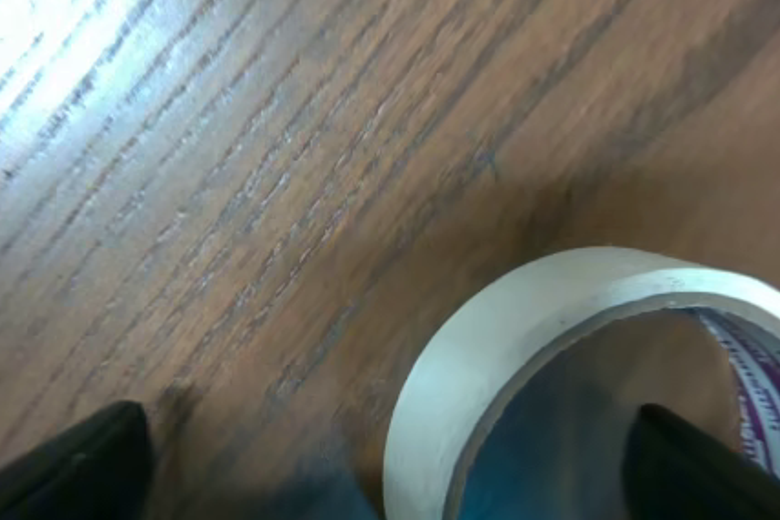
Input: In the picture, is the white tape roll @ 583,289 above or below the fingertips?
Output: above
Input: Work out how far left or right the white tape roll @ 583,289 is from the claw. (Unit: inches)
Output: right: 1.3 in
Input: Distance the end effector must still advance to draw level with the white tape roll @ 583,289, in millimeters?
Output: 13 mm
